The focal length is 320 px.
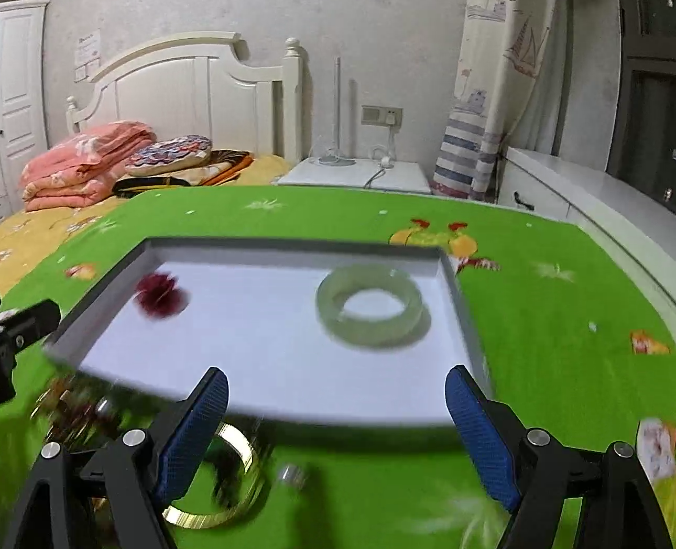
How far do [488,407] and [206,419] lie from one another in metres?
0.083

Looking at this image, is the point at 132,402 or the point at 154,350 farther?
the point at 154,350

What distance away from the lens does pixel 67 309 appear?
0.233 meters

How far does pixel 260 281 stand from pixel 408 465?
7.45 inches

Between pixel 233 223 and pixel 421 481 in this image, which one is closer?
pixel 421 481

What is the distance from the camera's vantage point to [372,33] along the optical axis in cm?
105.9

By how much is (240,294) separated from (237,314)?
0.025 m

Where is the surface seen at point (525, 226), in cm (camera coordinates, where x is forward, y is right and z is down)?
(40.2, 26.5, -7.1)

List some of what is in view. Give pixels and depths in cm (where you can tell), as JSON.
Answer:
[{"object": "shallow grey tray", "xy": [461, 304], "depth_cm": 20.8}, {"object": "pale green bangle", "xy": [371, 313]}, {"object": "gold bangle", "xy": [236, 482]}, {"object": "green cloth", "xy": [571, 362], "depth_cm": 19.2}]

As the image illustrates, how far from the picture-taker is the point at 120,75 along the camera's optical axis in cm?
118.0

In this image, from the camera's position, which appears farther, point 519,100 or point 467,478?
point 519,100

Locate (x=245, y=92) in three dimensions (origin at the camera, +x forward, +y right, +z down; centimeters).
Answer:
(122.9, -40.6, -80.7)

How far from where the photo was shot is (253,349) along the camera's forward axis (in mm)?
207

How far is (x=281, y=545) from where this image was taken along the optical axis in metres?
0.105

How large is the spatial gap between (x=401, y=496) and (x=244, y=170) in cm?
125.1

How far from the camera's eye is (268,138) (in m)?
1.335

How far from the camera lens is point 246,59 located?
1.175 meters

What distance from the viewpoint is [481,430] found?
0.077m
